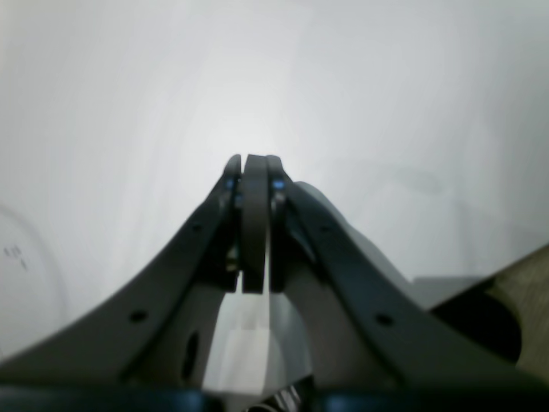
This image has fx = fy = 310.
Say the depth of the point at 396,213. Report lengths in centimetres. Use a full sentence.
The point at 396,213 has a depth from the camera of 12.6 centimetres.
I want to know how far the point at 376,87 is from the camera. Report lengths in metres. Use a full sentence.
From the lens, the point at 376,87 is about 0.130 metres away.
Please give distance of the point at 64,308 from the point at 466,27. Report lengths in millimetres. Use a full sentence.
A straight line from the point at 64,308 to the point at 466,27 would be 220 millimetres long.
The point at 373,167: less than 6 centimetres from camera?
no
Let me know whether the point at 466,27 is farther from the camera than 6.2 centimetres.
yes
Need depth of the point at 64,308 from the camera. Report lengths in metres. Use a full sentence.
Looking through the camera, the point at 64,308 is about 0.153 metres away.
